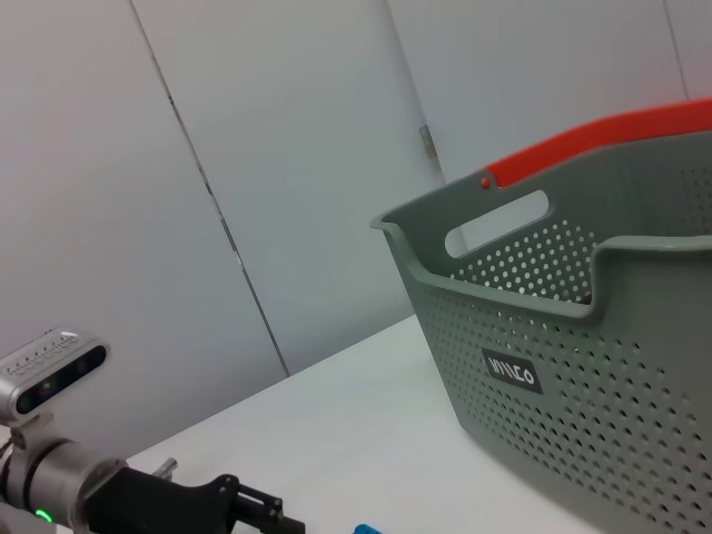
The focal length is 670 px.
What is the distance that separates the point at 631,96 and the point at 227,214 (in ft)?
1.61

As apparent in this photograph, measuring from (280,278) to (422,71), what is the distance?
1.065 ft

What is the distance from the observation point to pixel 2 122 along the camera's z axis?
0.77 metres

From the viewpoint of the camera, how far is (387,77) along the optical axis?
88.4 cm

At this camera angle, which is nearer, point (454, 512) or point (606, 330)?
point (606, 330)

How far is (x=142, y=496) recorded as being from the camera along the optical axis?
0.46 metres

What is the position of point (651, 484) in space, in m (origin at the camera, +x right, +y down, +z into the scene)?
(0.143, 0.106, 0.338)

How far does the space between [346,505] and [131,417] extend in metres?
0.44

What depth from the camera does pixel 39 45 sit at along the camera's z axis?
76.4cm

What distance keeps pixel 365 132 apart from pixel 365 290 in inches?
8.44

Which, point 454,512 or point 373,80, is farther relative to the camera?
point 373,80

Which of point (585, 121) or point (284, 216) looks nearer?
point (585, 121)

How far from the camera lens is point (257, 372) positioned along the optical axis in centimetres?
91.0

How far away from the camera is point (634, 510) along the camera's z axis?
0.36m

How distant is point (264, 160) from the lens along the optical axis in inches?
33.85

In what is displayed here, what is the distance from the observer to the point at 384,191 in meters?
0.91

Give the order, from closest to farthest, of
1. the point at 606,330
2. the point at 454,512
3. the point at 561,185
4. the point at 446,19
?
the point at 606,330 → the point at 454,512 → the point at 561,185 → the point at 446,19

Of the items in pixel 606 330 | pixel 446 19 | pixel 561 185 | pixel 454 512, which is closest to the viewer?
pixel 606 330

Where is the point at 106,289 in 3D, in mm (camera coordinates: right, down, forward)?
(-316, 24, 835)

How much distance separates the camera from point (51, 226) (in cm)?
80.4

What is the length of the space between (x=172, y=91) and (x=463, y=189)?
414 millimetres

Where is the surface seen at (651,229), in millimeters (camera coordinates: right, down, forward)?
(258, -37, 607)

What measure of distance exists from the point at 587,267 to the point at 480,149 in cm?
25.5
